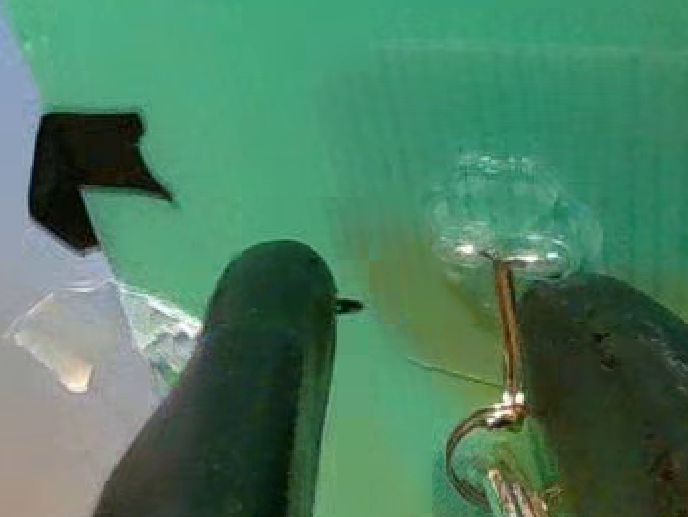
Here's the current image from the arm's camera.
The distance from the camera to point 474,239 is 10.7 centimeters.
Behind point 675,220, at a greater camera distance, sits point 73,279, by 11.0 centimeters.
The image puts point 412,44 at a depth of 9.5 centimeters.
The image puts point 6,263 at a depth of 22.1 centimeters.
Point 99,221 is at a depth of 16.9 centimeters.
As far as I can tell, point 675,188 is 8.6 centimeters from the camera.
